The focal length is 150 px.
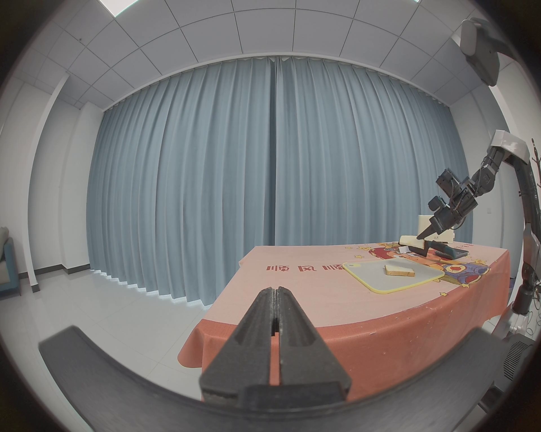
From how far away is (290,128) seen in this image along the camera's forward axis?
3.941ft

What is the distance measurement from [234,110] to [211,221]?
1.10 metres

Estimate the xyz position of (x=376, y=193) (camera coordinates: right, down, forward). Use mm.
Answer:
(965, -202, 1150)

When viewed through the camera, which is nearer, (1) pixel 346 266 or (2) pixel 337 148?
(1) pixel 346 266

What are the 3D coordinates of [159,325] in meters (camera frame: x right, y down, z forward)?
(-0.883, 0.870, 0.800)

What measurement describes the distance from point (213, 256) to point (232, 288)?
3.491ft

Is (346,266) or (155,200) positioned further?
(155,200)

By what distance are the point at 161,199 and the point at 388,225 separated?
2208 millimetres

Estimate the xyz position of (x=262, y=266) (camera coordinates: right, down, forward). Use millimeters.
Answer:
(-25, 156, 436)

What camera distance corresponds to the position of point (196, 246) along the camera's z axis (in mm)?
1239

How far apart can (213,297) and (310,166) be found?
4.982 ft

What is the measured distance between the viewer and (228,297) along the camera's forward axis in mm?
252

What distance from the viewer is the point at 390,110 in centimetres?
110.8

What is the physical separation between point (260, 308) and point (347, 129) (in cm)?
156.9

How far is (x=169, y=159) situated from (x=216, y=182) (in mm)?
599

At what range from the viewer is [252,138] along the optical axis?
1.20m

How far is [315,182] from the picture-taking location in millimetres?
1213

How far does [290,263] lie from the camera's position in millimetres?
461

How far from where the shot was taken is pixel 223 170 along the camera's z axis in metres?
1.19

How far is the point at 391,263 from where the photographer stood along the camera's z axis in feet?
1.16

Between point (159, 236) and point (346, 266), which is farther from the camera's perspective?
point (159, 236)
